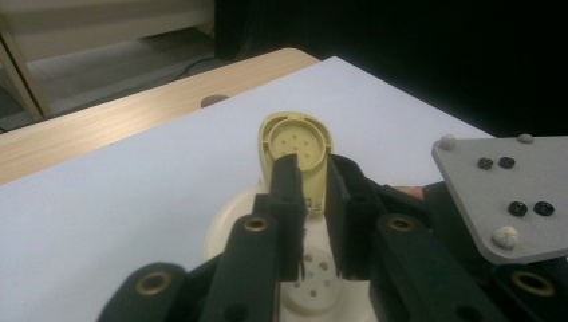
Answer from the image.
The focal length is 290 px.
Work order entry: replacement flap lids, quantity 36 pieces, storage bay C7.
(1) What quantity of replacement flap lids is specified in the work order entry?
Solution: The work order entry specifies 36 pieces.
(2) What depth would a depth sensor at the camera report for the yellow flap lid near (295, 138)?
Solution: Approx. 13.5 centimeters.
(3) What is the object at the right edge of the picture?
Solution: A grey plate with black fasteners
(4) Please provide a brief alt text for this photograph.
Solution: A dark robotic gripper is positioned at a yellow plastic piece and a round cream object on a white surface.
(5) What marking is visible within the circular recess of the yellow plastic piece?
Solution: Small round dots or holes
